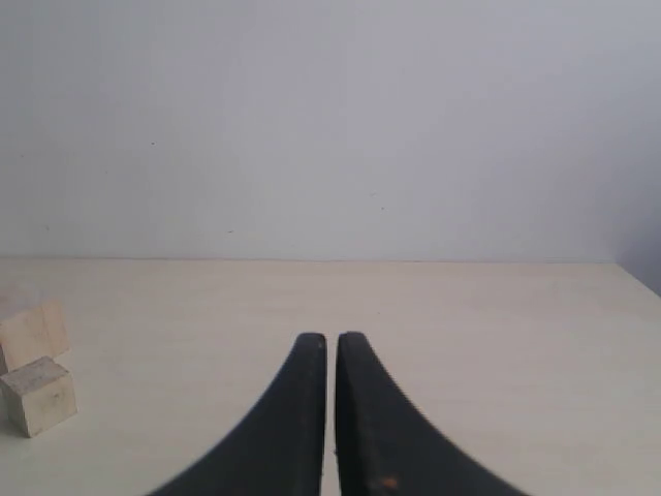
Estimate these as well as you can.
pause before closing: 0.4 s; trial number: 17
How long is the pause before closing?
The pause before closing is 0.4 s.
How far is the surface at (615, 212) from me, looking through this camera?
68.1 cm
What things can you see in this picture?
Two wooden blocks, a pale tabletop, a plain light wall and the dark fingers of a gripper are in view.
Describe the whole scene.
A mostly bare, light-coloured table stands in front of a plain pale wall. Two wooden blocks sit at the left edge of the view, one partly cut off by the frame. Two dark gripper fingers reach in from the bottom.
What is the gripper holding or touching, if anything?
Nothing
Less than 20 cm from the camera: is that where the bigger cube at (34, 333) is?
no
